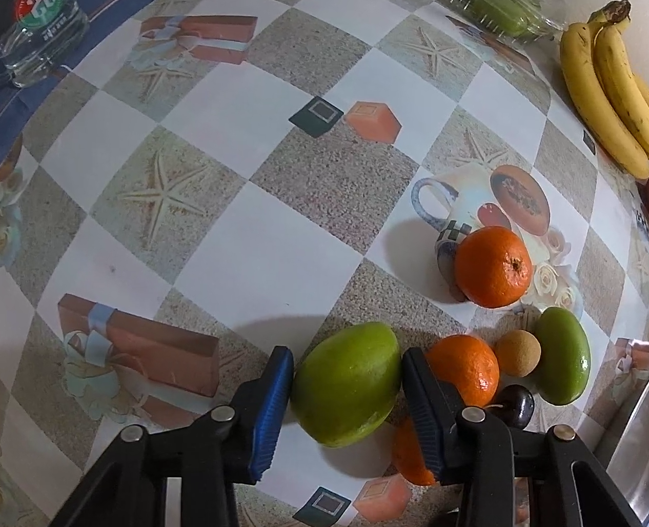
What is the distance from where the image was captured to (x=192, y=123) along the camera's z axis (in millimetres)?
144

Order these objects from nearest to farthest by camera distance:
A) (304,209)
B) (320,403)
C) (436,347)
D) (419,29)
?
(320,403), (436,347), (304,209), (419,29)

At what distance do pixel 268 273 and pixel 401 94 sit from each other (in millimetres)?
128

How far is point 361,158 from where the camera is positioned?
0.153 meters

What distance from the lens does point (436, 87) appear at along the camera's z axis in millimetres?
168

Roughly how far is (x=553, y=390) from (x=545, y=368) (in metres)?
0.014

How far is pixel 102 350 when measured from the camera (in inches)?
4.66

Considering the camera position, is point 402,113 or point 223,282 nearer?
point 223,282

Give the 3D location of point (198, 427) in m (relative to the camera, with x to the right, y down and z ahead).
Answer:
(-0.033, 0.042, 0.069)

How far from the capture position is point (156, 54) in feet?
0.487

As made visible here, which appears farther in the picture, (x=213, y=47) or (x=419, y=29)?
(x=419, y=29)

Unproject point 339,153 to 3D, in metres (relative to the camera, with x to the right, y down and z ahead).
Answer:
(0.007, -0.055, 0.152)

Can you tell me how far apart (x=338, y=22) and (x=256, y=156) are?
11.8cm

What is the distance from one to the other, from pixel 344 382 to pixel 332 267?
5.7cm

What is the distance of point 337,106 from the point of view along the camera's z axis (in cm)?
15.6

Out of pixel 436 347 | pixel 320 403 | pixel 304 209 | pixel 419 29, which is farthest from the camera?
pixel 419 29

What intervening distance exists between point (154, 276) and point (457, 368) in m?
0.137

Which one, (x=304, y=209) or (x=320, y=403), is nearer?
(x=320, y=403)

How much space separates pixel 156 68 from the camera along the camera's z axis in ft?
0.481

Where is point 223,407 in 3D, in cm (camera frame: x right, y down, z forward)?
(-2.9, 4.0, 7.8)

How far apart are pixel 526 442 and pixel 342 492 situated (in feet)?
0.323

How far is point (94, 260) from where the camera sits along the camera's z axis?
0.125 meters

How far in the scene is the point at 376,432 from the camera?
5.13 inches
